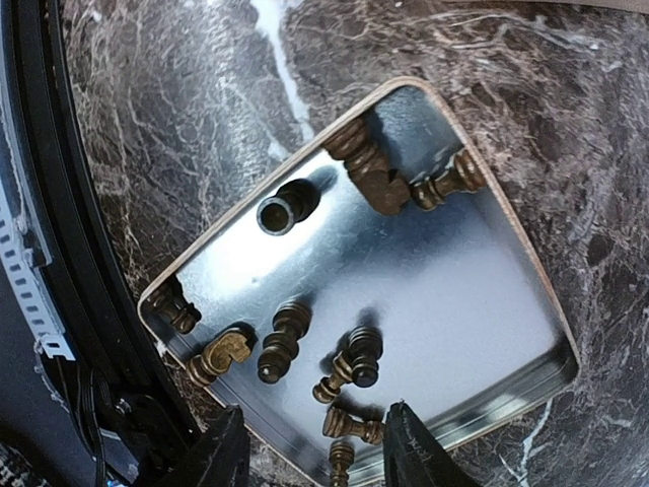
in gripper frame, up/down to the shallow tray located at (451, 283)? Give it in centimeters. up 1.1
What direction, left or right, puts the gripper in line with the shallow tray? right
How far forward along the approach axis does the shallow tray sit relative to the gripper's fingertips? Give it in centimeters. 5.9
